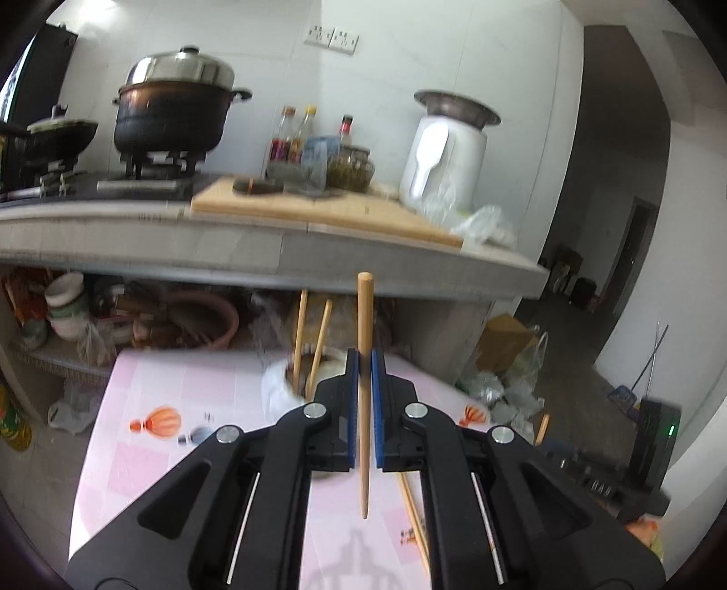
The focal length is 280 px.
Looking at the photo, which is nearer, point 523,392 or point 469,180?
point 469,180

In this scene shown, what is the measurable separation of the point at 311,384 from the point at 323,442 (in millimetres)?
247

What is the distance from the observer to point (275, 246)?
358 mm

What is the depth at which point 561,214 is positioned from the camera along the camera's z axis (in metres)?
3.456

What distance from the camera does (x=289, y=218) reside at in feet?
1.171

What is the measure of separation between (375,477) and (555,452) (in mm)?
267

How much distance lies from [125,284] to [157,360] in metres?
0.359

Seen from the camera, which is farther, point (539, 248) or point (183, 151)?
point (539, 248)

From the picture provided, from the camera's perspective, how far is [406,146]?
2.910 ft

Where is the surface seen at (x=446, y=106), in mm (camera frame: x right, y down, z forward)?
(230, -516, 646)

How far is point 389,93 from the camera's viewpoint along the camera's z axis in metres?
0.778

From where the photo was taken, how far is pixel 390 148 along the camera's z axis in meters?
0.875

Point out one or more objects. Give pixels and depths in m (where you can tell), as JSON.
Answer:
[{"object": "pink table", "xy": [150, 454]}, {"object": "wooden chopstick", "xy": [365, 327]}, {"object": "holder", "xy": [291, 386], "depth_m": 0.293}]

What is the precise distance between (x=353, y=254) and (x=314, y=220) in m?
0.074

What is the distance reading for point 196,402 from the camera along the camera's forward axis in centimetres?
37.5

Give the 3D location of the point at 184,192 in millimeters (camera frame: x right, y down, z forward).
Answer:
(-314, -167, 389)

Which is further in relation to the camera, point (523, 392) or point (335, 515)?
point (523, 392)

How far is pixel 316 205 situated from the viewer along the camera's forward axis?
410mm
